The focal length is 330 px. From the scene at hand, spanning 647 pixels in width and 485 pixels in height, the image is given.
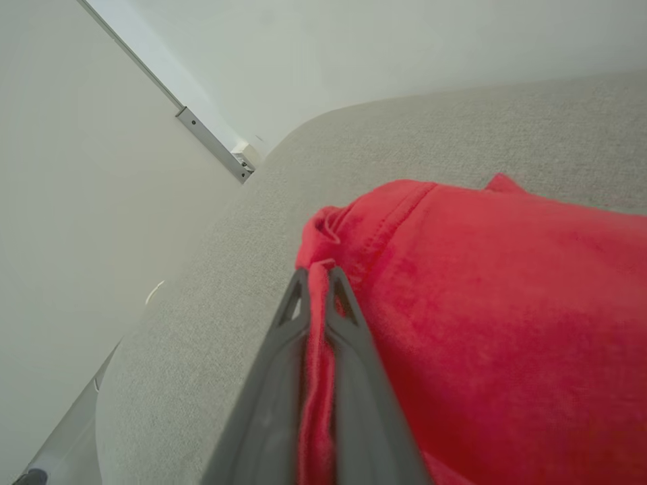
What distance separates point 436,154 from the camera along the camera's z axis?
6.45 inches

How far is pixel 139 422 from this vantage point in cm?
16.8

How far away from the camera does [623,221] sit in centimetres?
12.1

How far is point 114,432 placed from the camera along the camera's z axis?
178 millimetres

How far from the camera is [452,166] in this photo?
0.156 metres

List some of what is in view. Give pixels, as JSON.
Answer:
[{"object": "garment", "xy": [539, 304]}]

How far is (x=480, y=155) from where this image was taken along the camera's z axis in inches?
6.01

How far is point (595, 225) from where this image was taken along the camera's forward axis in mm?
122

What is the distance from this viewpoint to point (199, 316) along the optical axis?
0.181 meters
